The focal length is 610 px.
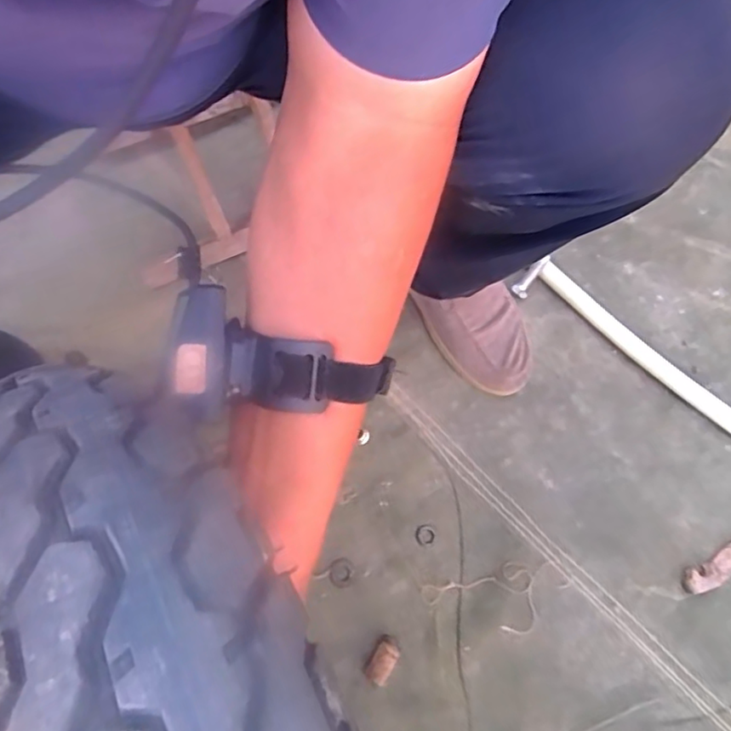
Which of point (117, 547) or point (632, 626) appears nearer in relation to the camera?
point (117, 547)

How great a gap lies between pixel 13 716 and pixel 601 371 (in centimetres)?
65.0

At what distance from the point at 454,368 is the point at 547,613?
0.248m

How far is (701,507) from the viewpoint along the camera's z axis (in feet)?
2.066

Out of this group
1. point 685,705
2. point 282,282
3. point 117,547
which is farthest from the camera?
point 685,705

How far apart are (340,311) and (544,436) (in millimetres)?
422

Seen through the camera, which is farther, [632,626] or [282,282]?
[632,626]

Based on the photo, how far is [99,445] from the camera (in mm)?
179

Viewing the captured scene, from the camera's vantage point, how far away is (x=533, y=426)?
662 millimetres

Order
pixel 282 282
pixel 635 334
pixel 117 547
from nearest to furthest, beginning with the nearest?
1. pixel 117 547
2. pixel 282 282
3. pixel 635 334

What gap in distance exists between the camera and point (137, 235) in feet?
2.342

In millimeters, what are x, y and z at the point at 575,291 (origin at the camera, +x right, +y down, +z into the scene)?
(239, -88, 701)

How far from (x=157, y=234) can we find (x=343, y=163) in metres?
0.505

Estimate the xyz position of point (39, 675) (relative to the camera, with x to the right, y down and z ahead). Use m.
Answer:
(-0.070, 0.066, 0.137)

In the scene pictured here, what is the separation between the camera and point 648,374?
681 mm

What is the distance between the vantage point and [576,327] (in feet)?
2.301

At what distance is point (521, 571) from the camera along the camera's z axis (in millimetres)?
602

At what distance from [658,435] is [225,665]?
24.23 inches

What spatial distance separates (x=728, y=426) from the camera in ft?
2.138

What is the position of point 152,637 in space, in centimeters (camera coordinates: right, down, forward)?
(-4.8, 6.0, 14.2)

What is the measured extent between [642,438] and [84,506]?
61.3cm

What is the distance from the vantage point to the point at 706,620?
0.592 metres

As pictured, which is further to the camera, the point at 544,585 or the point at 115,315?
the point at 115,315
